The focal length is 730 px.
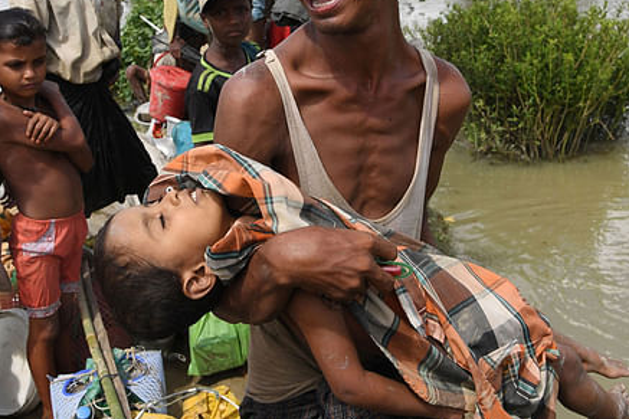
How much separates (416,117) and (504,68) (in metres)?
6.94

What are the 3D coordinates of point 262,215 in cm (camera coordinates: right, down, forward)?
(-9, 1, 129)

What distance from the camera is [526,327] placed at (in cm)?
135

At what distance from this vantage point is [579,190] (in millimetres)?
8610

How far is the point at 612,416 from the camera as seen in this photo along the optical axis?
5.19ft

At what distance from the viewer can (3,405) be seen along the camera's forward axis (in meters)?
3.60

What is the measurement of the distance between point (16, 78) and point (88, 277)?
97 cm

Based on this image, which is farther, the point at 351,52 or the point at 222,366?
the point at 222,366

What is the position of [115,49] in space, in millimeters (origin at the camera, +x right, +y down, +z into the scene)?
(-1033, -835, 3829)

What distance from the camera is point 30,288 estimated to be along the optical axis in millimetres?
3283

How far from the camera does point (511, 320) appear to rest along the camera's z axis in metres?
1.35

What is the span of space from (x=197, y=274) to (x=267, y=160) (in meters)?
0.26

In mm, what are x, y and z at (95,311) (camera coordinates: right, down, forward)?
(-991, 460, 3413)

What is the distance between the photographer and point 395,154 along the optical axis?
1567 millimetres

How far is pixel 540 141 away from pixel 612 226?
1595mm

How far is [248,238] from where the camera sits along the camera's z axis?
1.27 metres

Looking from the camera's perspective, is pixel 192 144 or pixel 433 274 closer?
pixel 433 274

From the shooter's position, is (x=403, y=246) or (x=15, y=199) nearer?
(x=403, y=246)

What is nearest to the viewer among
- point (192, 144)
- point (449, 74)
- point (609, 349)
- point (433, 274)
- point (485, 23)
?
point (433, 274)

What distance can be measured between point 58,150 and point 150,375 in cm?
112

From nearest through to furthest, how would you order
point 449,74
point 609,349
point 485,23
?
1. point 449,74
2. point 609,349
3. point 485,23

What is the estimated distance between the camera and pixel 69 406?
3.12m

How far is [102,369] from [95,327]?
0.30 meters
